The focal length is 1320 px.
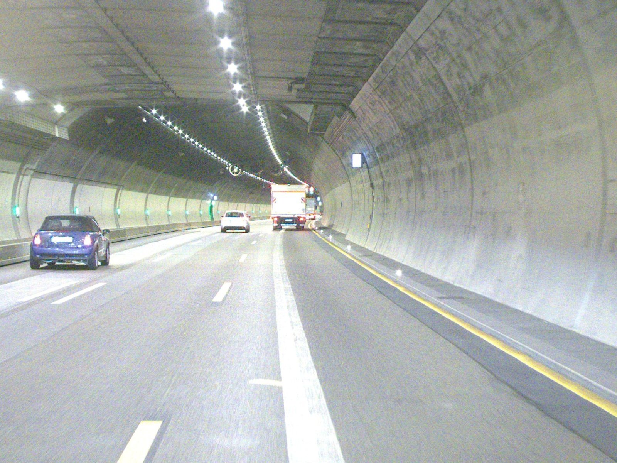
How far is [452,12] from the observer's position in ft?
69.2

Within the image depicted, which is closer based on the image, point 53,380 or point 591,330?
point 53,380

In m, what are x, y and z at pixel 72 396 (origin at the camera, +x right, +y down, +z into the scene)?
(-1.93, 1.35, 10.84)

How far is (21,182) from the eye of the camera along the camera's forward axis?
59.3 meters

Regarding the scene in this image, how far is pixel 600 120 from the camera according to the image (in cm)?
1557

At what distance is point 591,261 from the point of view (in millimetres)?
16035

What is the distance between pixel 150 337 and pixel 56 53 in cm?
1664

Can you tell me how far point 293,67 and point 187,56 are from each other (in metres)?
2.87

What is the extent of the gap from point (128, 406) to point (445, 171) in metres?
20.7

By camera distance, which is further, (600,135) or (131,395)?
(600,135)

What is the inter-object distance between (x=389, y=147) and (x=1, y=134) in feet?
54.5

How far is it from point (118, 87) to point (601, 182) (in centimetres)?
2638

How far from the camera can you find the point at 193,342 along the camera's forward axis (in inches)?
609

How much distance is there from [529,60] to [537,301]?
3.33 m

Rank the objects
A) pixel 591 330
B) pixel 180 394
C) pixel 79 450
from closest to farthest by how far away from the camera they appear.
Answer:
pixel 79 450 < pixel 180 394 < pixel 591 330

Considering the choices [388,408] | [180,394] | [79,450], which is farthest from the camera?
[180,394]

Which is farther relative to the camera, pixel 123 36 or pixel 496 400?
pixel 123 36

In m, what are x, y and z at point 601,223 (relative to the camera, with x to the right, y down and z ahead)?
(3.50, -0.09, 15.81)

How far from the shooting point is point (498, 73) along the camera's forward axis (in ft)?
68.2

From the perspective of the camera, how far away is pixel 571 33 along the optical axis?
1571 centimetres

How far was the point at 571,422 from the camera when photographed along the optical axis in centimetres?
972

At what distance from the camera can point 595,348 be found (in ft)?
46.2

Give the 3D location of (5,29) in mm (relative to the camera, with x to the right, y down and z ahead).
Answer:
(-6220, -4107, 27064)
